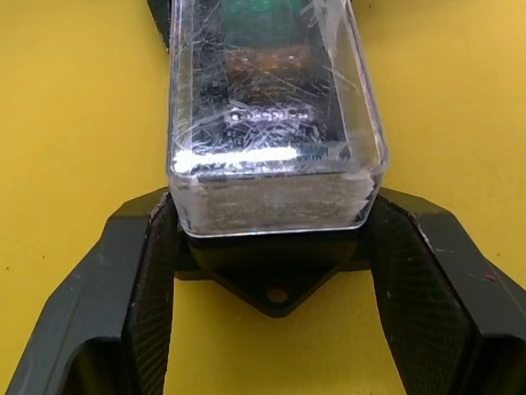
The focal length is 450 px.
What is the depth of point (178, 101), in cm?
8.8
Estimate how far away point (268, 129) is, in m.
0.084
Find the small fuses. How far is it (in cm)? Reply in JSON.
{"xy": [256, 5], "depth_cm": 10.3}
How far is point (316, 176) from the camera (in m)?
0.078
